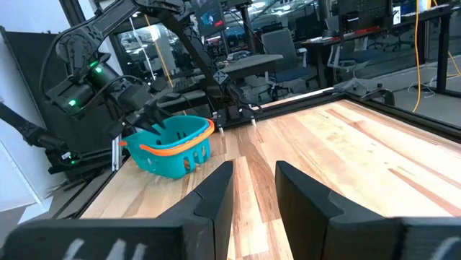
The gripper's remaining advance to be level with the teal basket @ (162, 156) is 13.3in.
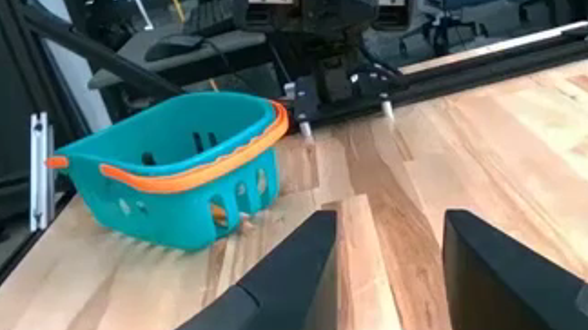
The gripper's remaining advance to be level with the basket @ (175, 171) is 12.9in.
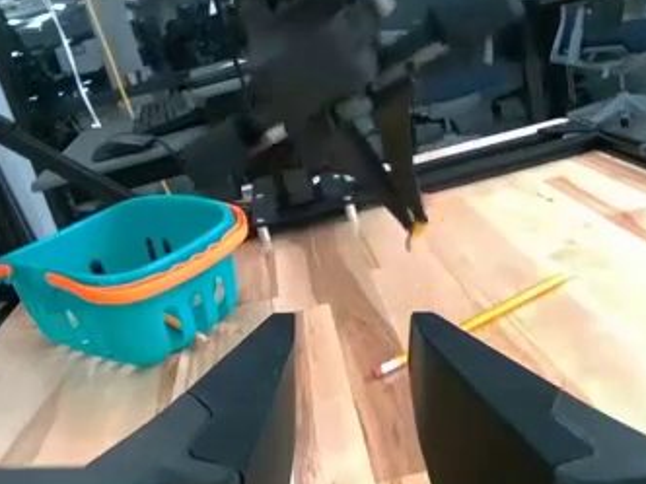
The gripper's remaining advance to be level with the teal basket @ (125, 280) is 12.9in.
